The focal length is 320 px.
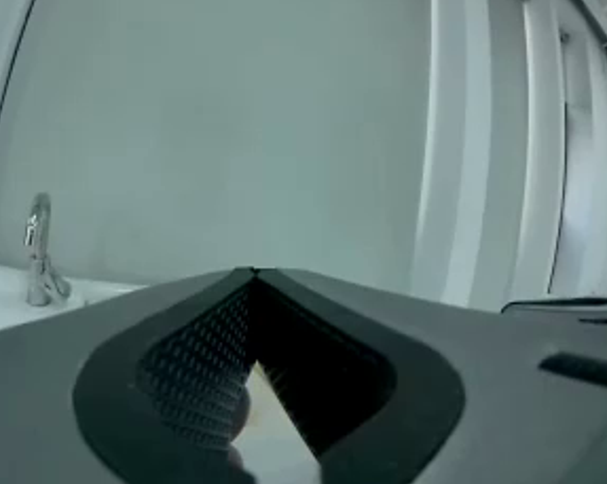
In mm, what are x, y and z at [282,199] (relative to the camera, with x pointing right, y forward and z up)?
(-67, 1029, 133)

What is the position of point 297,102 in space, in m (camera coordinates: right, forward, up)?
(-0.014, 0.970, 0.448)

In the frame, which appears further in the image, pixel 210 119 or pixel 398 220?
pixel 398 220

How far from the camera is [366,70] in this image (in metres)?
1.080

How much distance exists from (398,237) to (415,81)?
66.5 cm

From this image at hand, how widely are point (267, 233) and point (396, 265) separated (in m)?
0.608

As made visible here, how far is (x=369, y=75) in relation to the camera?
1.088m

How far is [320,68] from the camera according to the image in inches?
38.66

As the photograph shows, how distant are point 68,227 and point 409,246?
123.9 centimetres

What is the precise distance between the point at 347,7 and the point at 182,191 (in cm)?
91.2

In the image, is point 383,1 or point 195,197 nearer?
point 195,197

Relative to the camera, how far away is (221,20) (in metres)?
0.773

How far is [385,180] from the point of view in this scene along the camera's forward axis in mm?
1237

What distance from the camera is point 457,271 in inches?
53.12

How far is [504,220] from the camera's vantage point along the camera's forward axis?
1.821 m

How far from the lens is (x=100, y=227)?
2.570 ft

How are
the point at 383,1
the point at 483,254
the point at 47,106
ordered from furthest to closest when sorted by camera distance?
the point at 483,254 > the point at 383,1 > the point at 47,106

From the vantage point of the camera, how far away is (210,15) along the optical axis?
0.753 metres

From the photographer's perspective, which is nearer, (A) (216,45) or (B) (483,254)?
(A) (216,45)

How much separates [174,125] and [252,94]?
26.4 cm

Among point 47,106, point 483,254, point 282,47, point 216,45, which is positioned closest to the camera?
point 47,106

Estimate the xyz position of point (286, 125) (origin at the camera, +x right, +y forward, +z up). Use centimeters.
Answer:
(-5.0, 97.2, 36.6)

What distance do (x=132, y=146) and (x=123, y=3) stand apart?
1.399 feet
